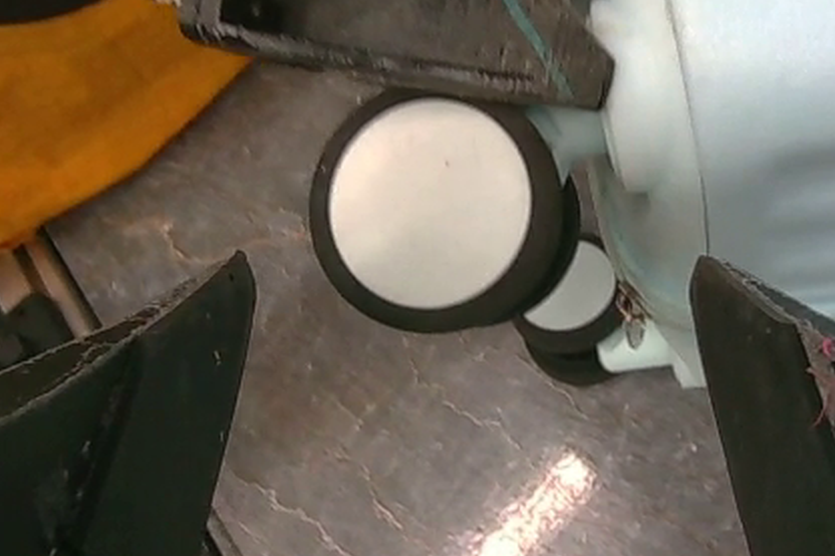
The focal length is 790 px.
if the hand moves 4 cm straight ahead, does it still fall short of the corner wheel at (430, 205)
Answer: No
